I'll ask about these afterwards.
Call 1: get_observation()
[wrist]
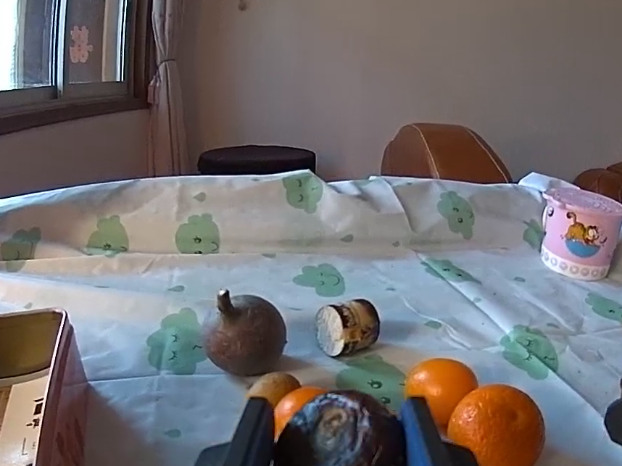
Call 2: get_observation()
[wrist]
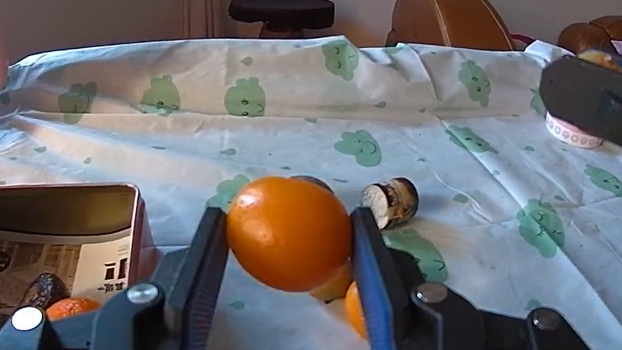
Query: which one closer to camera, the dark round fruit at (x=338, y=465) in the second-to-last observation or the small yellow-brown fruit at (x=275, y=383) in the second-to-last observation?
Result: dark round fruit
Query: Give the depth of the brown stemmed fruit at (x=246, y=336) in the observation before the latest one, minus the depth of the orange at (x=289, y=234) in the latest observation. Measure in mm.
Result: 134
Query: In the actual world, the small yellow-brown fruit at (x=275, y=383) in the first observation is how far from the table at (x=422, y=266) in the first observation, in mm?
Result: 251
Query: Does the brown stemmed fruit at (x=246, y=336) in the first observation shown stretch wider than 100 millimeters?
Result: No
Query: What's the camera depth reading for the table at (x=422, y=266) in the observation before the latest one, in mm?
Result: 426
